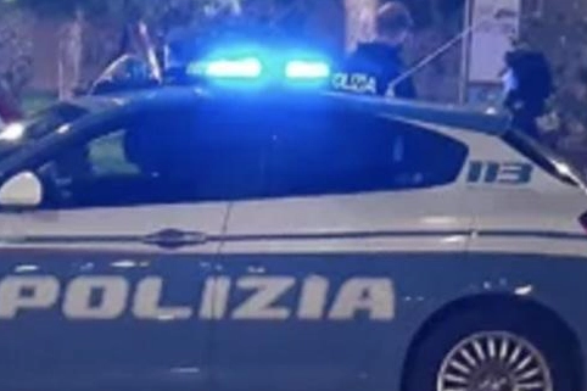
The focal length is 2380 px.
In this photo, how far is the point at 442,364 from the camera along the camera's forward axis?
985 cm

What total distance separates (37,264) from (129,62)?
9.73 meters

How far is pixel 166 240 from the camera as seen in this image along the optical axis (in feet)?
32.0

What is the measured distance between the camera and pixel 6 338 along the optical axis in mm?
9722

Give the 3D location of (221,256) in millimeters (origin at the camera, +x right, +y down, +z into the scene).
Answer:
(-297, 249, 9759)

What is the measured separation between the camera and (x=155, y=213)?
978 centimetres

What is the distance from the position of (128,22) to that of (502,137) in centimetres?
1868

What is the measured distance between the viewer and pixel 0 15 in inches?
1224

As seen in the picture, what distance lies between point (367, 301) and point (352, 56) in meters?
5.17

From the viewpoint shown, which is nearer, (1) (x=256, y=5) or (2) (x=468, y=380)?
(2) (x=468, y=380)

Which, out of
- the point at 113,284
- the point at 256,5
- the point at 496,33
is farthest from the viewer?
the point at 256,5

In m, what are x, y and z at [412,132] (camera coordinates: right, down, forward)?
(0.50, -0.27, 10.06)

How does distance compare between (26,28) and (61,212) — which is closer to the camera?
(61,212)

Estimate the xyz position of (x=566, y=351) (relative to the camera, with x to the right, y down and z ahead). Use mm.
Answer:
(1135, 647, 9914)

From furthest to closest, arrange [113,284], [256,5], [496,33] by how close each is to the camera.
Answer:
1. [256,5]
2. [496,33]
3. [113,284]

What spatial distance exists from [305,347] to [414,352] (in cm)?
46

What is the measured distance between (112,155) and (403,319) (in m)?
1.38

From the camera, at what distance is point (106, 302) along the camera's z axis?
9733mm

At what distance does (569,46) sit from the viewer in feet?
113

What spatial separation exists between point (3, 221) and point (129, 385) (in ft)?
2.79

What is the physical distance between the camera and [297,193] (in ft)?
32.5

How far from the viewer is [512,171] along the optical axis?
9988mm

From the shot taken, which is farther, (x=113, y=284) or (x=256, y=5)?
(x=256, y=5)
